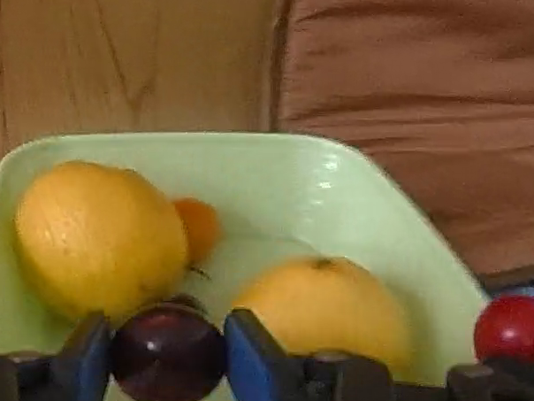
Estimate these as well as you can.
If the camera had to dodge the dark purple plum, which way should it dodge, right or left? right
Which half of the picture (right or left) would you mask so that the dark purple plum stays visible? right
